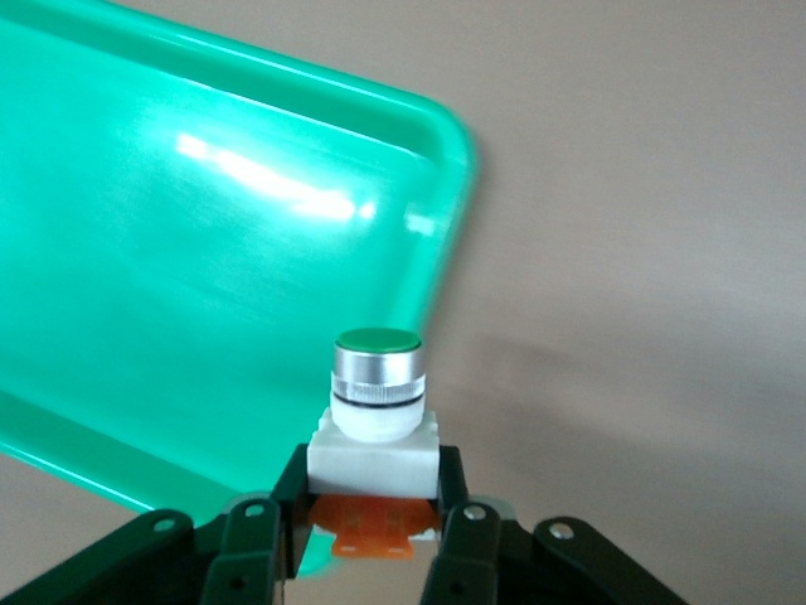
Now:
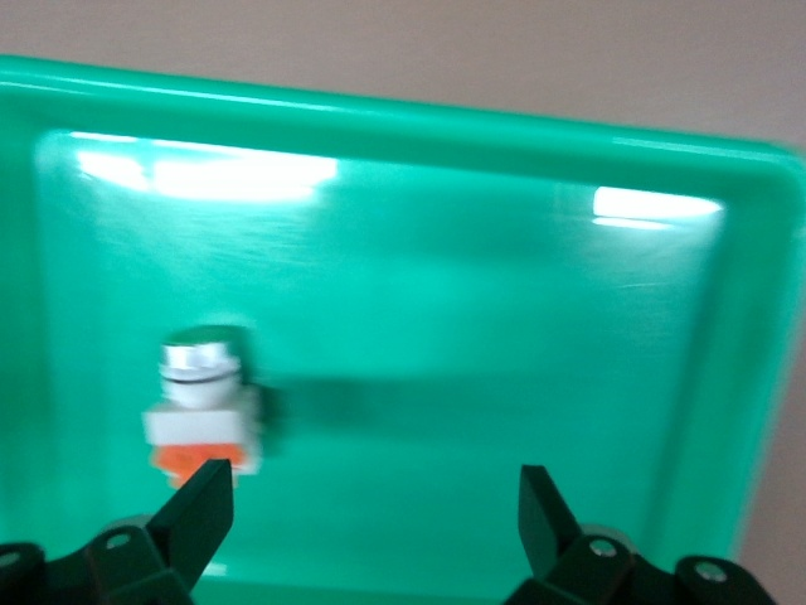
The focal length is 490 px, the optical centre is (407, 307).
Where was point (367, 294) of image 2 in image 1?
[136, 171]
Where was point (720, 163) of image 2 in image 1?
[383, 103]
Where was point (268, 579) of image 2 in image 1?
[27, 396]
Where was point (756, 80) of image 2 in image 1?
[459, 55]
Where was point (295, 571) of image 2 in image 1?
[47, 395]
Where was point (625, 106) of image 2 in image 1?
[350, 58]
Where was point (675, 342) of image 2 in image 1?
[370, 270]
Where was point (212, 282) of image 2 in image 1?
[31, 138]
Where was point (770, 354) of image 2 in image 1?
[413, 282]
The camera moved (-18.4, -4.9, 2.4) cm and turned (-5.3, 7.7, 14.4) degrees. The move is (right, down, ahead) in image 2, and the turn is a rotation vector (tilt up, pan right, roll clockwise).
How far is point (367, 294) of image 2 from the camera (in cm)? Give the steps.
Same point in image 1: (136, 171)
Lens distortion: small
Without the rotation = (136, 171) rotated by (5.3, -7.7, -14.4) degrees = (-1, 196)
Shift in x = -1 − 367 = -368 px
Pixels from centre = -1 − 407 = -408 px
Depth = (focal length × move right − pixels from centre × move ahead) / shift = (490 × (-18.4) − (-408) × 2.4) / (-368) = (-9016 − (-979.2)) / (-368) = -8036.8 / (-368) = 21.8 cm
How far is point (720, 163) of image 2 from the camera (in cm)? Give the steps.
Same point in image 1: (383, 103)
Lens distortion: small
Without the rotation = (383, 103) rotated by (5.3, -7.7, -14.4) degrees = (254, 64)
Shift in x = 254 − 720 = -466 px
Pixels from centre = 254 − 407 = -153 px
Depth = (focal length × move right − pixels from centre × move ahead) / shift = (490 × (-18.4) − (-153) × 2.4) / (-466) = (-9016 − (-367.2)) / (-466) = -8648.8 / (-466) = 18.6 cm
